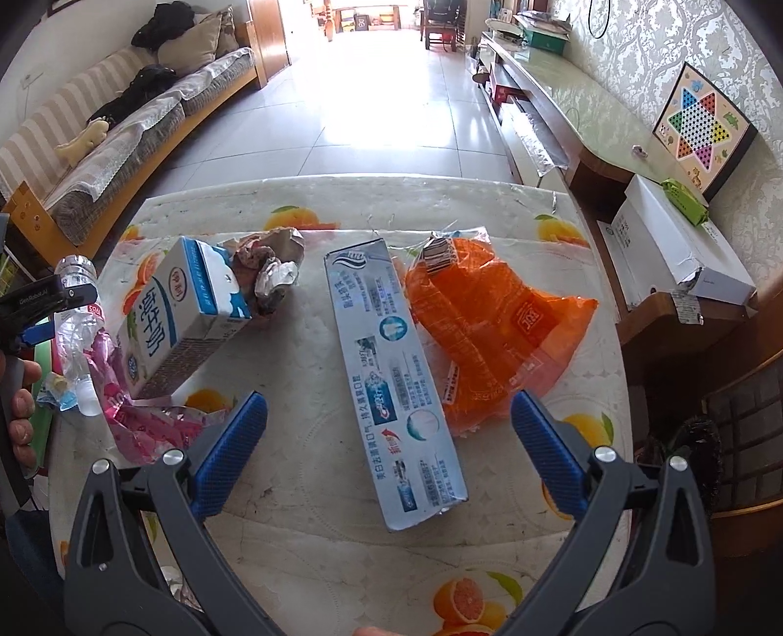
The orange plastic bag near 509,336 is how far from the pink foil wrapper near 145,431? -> roughly 23.0 cm
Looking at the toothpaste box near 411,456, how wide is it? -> roughly 3.6 cm
